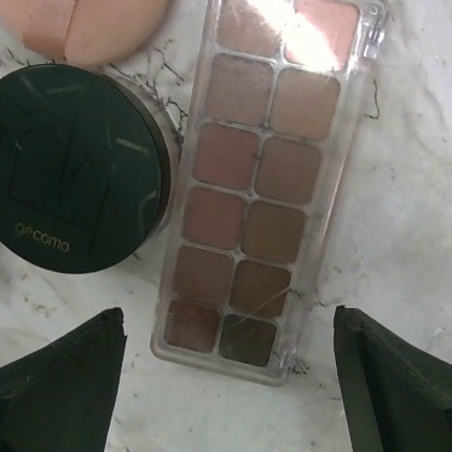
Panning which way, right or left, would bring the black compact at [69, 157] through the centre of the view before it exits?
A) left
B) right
A
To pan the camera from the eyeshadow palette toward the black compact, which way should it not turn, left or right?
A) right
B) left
A
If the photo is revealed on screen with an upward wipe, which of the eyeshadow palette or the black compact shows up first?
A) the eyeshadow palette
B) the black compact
B
